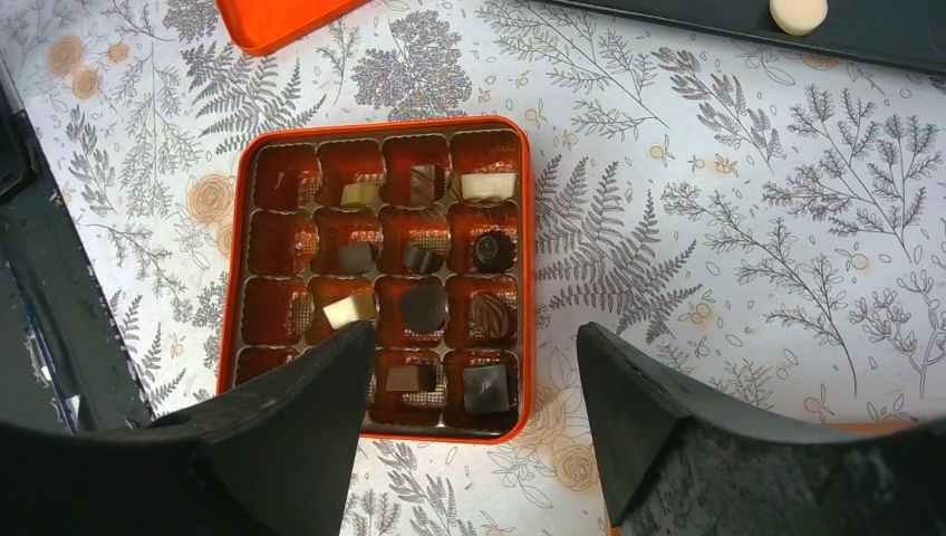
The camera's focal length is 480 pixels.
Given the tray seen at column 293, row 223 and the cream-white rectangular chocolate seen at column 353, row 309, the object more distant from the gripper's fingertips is the tray.
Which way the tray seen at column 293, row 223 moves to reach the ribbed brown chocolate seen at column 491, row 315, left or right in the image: right.
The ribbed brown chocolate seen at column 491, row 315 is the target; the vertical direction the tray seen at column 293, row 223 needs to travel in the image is down.
